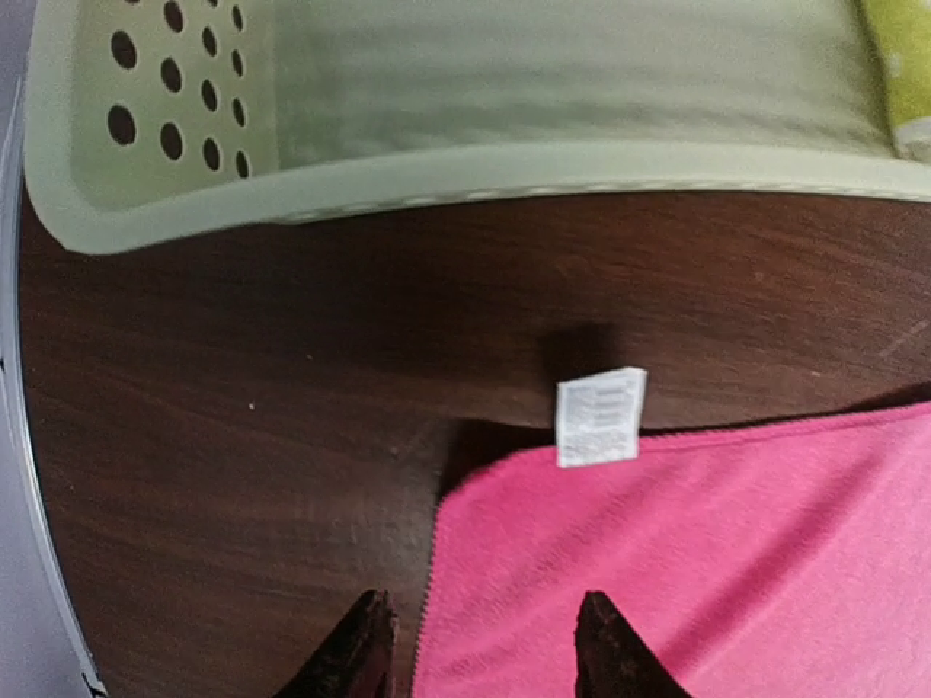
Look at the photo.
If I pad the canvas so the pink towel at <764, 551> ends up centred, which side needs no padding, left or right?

left

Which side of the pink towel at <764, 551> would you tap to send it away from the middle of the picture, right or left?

left

